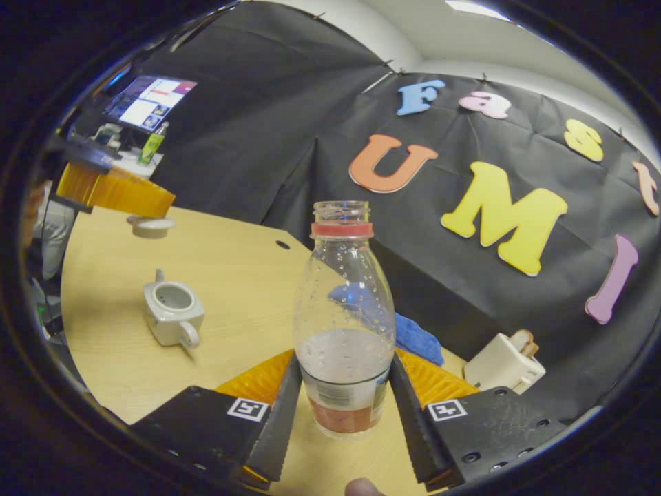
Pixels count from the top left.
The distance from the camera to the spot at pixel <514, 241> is 0.522 metres.
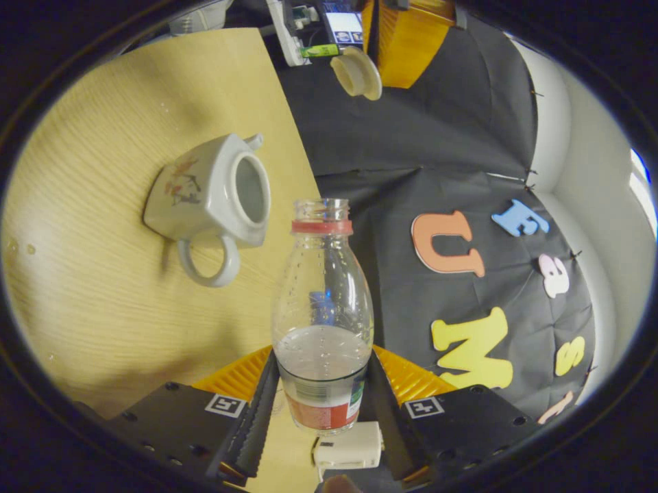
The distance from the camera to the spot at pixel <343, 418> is 0.105 metres.
